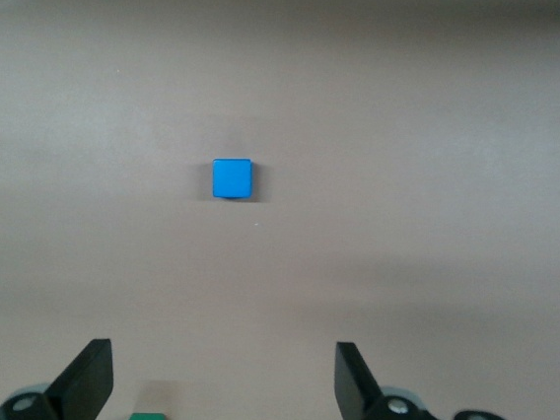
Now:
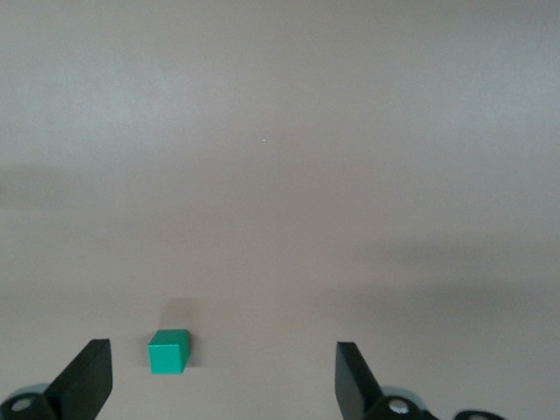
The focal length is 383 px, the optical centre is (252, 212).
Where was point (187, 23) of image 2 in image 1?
[186, 103]
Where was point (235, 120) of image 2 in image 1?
[228, 202]
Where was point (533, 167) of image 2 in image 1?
[524, 266]
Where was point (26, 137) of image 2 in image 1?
[9, 204]
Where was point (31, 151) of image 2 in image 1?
[13, 218]
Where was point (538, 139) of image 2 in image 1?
[528, 239]
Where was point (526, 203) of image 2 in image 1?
[517, 302]
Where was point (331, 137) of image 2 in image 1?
[325, 225]
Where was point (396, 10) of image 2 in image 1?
[394, 106]
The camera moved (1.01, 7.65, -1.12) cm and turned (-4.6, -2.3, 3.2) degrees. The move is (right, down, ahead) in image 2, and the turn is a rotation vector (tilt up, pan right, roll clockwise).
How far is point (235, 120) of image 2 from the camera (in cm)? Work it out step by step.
Same point in image 1: (228, 202)
Lens distortion: small
With the camera's turn undone = (228, 202) rotated by (4.6, 2.3, -3.2) degrees = (242, 172)
Shift in y = 172 - 120 = 52 px
Pixels from centre = 172 - 212 = -40 px
Depth = (focal length · move down - pixels from centre · move ahead) / shift = (383 · 7.65 - (-40) · (-1.12)) / 52 = (2929.95 - 44.8) / 52 = 2885.15 / 52 = 55.5 cm
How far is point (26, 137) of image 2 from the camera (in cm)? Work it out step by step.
Same point in image 1: (9, 204)
Lens distortion: small
With the camera's turn undone = (9, 204) rotated by (4.6, 2.3, -3.2) degrees = (28, 187)
Shift in y = 187 - 137 = 50 px
Pixels from centre = 187 - 212 = -25 px
Depth = (focal length · move down - pixels from centre · move ahead) / shift = (383 · 7.65 - (-25) · (-1.12)) / 50 = (2929.95 - 28) / 50 = 2901.95 / 50 = 58.0 cm
